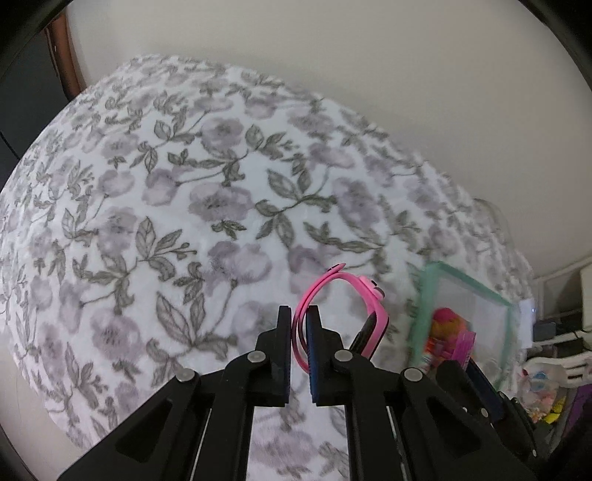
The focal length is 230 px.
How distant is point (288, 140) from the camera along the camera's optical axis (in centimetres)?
29.1

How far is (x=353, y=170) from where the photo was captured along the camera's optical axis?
0.29m

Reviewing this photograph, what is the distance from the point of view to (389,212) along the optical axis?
285mm

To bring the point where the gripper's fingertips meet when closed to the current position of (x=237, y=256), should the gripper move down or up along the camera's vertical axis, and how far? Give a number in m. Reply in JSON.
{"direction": "up", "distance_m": 0.033}

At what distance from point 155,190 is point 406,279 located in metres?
0.33

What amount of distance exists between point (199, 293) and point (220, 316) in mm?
31

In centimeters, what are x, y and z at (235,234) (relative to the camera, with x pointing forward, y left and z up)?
(23.6, 6.3, 2.1)

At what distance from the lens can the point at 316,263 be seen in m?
0.24

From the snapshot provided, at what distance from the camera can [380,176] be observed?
30.3 cm

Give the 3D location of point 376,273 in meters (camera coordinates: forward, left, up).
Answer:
(0.255, -0.095, -0.022)

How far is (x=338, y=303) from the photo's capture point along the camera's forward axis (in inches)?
9.25

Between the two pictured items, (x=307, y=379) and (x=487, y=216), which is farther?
(x=487, y=216)

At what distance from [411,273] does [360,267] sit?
77mm

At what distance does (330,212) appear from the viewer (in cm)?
26.6

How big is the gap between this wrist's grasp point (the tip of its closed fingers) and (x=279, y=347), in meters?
0.04

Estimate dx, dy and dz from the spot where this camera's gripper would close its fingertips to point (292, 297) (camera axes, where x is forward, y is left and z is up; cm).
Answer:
(9.7, 0.2, -0.9)

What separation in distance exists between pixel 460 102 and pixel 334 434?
515 mm

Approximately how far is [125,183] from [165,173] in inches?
2.40

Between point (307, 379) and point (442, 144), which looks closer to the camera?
point (307, 379)

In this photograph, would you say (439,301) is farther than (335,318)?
Yes

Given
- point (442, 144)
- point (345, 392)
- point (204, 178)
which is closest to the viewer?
point (345, 392)

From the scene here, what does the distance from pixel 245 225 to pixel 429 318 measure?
0.759 feet

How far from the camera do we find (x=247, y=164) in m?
0.27

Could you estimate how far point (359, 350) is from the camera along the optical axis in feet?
0.36

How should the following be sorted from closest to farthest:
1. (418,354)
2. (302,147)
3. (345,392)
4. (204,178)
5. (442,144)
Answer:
1. (345,392)
2. (418,354)
3. (204,178)
4. (302,147)
5. (442,144)

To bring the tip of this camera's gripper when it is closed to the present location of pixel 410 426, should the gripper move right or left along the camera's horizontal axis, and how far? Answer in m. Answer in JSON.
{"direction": "right", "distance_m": 0.035}

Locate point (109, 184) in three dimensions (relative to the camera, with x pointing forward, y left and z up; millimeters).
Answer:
(220, 251, 94)
